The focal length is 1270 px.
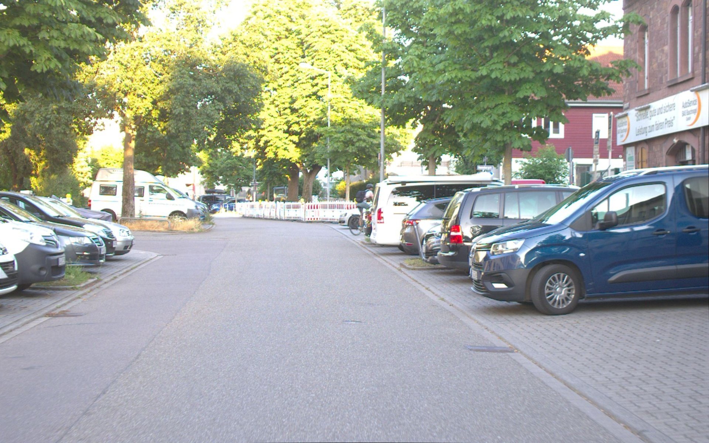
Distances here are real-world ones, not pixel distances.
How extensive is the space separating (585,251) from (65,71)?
9194 mm

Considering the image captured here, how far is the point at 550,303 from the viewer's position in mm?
15779

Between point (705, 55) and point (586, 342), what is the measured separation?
21137 mm

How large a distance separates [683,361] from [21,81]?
15527 millimetres

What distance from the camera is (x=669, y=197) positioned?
16975 millimetres

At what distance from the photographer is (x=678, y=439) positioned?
8278 millimetres

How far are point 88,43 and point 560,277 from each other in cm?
897

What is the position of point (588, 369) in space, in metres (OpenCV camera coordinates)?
(2.15, 1.38, 11.52)

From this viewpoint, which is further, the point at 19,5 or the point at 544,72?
the point at 544,72

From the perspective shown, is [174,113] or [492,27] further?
[174,113]

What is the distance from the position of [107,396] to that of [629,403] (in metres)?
4.10

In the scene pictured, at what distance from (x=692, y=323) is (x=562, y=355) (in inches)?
108

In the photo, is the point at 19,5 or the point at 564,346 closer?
the point at 564,346

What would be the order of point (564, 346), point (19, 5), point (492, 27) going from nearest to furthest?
point (564, 346), point (19, 5), point (492, 27)

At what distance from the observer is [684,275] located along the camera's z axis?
15836 mm

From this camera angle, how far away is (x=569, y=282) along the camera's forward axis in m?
15.8

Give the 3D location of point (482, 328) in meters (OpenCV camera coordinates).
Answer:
(1.60, 1.36, 15.61)

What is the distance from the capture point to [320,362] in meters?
11.8

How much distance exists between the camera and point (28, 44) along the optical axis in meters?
19.9

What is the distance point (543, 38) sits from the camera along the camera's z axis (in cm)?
2523

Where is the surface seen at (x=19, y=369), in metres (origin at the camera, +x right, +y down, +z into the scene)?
(-3.06, 1.40, 11.66)

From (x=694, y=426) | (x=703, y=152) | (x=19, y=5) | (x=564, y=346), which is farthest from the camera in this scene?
(x=703, y=152)

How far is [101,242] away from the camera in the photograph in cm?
2364
